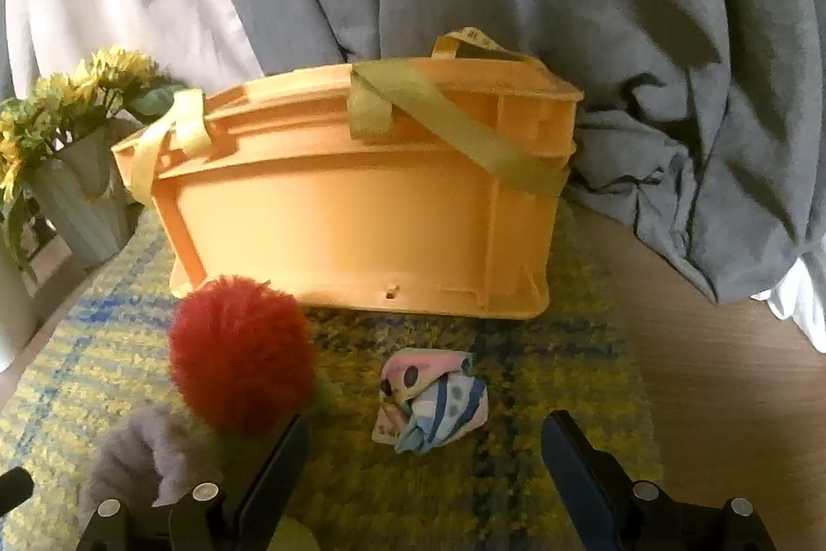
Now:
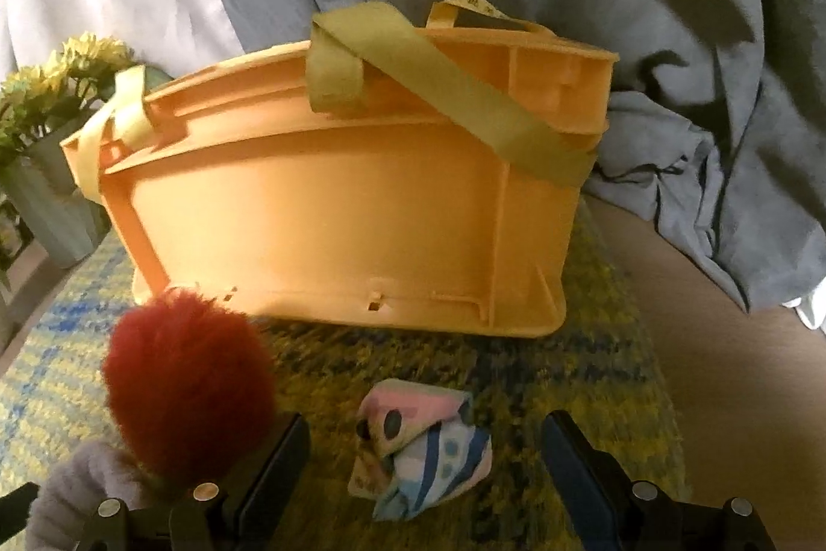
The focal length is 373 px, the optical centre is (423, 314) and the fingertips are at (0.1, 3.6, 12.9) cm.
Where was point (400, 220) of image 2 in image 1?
[414, 225]
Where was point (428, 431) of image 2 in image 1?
[438, 380]
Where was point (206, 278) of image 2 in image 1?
[242, 273]
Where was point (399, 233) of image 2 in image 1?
[413, 235]
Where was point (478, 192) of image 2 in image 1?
[475, 203]
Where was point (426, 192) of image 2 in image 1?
[435, 203]
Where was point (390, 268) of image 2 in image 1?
[404, 264]
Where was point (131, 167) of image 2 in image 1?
[182, 175]
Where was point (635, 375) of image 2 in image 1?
[608, 351]
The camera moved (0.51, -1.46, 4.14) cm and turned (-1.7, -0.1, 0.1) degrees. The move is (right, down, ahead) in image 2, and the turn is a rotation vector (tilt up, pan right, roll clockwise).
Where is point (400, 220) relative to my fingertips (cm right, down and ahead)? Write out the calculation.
Match in image 1: (414, 225)
Lens distortion: small
Without the rotation = (414, 225) rotated by (1.7, 0.1, -0.1) degrees = (414, 213)
Shift in x = 414 - 400 = 14 px
Pixels from centre = 414 - 423 = -9 px
Depth = (focal length * move right - pixels from centre * move ahead) / shift = (373 * 0.51 - (-9) * 4.14) / 14 = (190.23 - (-37.26)) / 14 = 227.49 / 14 = 16.2 cm
Right of the camera = (x - centre x) * depth / focal length = (400 - 423) * 16.2 / 373 = -1.0 cm
Down from the camera = (y - centre y) * depth / focal length = (220 - 314) * 16.2 / 373 = -4.1 cm
From the fingertips = (right, down, depth) - fingertips = (-1.0, -4.1, 16.2) - (0.1, 3.6, 12.9) = (-1.1, -7.7, 3.3) cm
Would closing now pinch that exact spot? no
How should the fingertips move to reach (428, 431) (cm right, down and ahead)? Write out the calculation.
Match in image 1: (438, 380)
Lens distortion: small
Without the rotation = (438, 380) rotated by (1.7, 0.1, -0.1) degrees = (439, 369)
Shift in y = 369 - 431 = -62 px
Pixels from centre = 369 - 314 = 55 px
Depth = (focal length * move down - pixels from centre * move ahead) / shift = (373 * (-1.46) - 55 * 4.14) / (-62) = (-544.58 - 227.7) / (-62) = -772.28 / (-62) = 12.5 cm
Right of the camera: about 0.1 cm
Down from the camera: about 4.1 cm
From the fingertips = (right, down, depth) - fingertips = (0.1, 4.1, 12.5) - (0.1, 3.6, 12.9) = (0.0, 0.5, -0.4) cm
Would closing now pinch that exact spot? yes
